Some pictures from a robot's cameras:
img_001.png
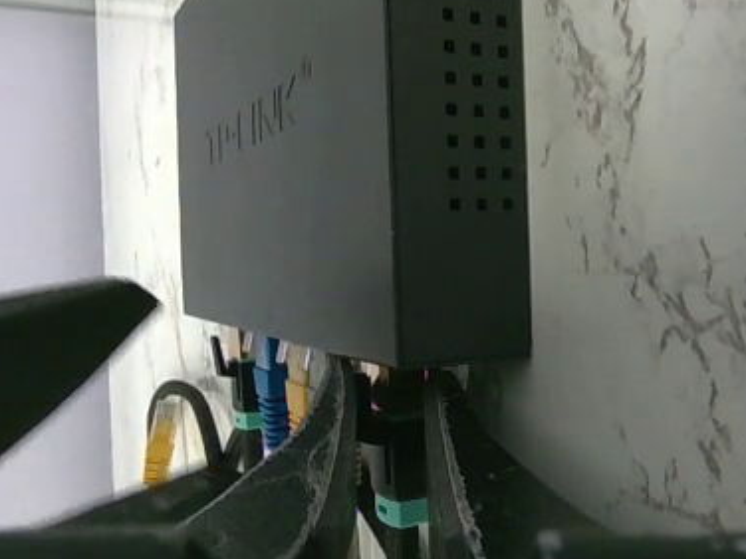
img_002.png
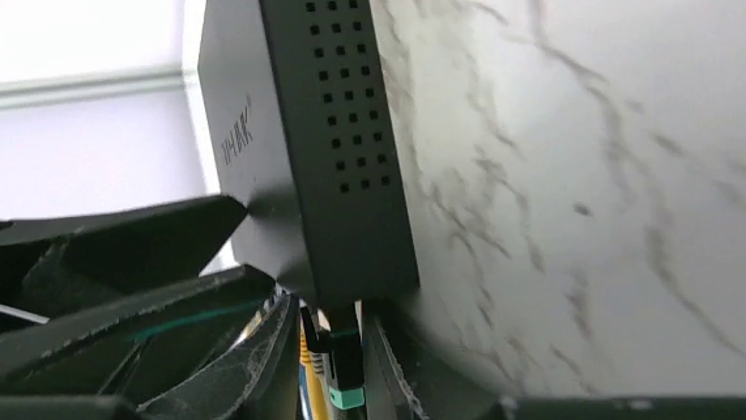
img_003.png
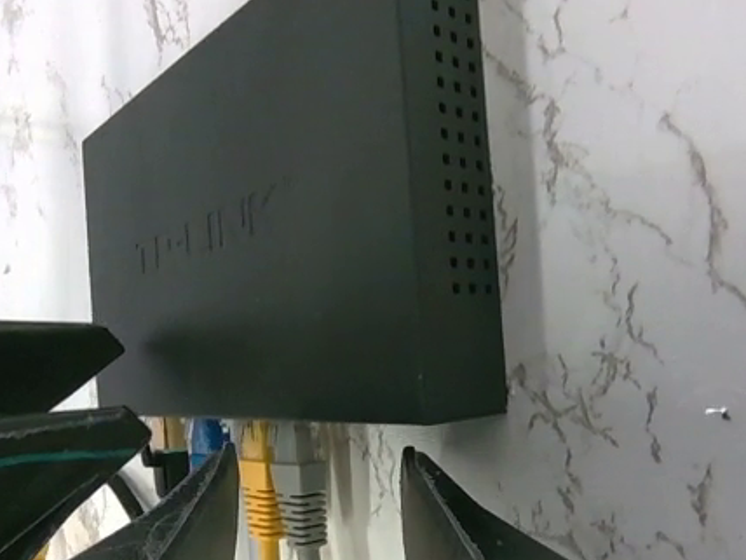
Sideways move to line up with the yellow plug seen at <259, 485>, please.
1.6 cm left

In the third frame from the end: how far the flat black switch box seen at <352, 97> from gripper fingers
5.5 cm

